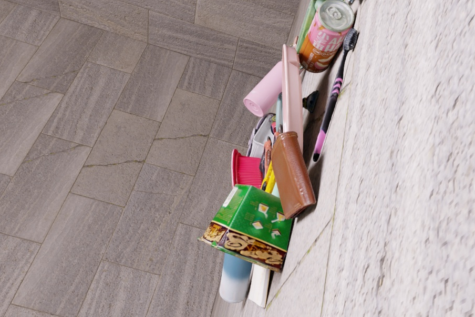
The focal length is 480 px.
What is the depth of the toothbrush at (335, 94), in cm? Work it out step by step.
Edge pixels: (354, 28), (311, 159)
Actual size across the line of sight: about 18.6 cm
Size in pixels = sqrt((354 - 311)^2 + (159 - 28)^2) = 138 px
Distance from the camera = focal length * actual size / size in pixels = 480 * 18.6 / 138 = 64.7 cm
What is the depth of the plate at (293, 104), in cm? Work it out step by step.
Edge pixels: (296, 51), (300, 148)
Actual size across the line of sight: about 16.3 cm
Size in pixels = sqrt((300 - 296)^2 + (148 - 51)^2) = 97 px
Distance from the camera = focal length * actual size / size in pixels = 480 * 16.3 / 97 = 80.7 cm
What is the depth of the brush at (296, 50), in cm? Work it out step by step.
Edge pixels: (296, 35), (301, 70)
Actual size across the line of sight: about 8.7 cm
Size in pixels = sqrt((301 - 296)^2 + (70 - 35)^2) = 35 px
Distance from the camera = focal length * actual size / size in pixels = 480 * 8.7 / 35 = 119.3 cm
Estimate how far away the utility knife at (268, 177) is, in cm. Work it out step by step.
Edge pixels: (271, 163), (261, 188)
Actual size across the line of sight: about 4.5 cm
Size in pixels = sqrt((271 - 261)^2 + (188 - 163)^2) = 27 px
Distance from the camera = focal length * actual size / size in pixels = 480 * 4.5 / 27 = 80.0 cm
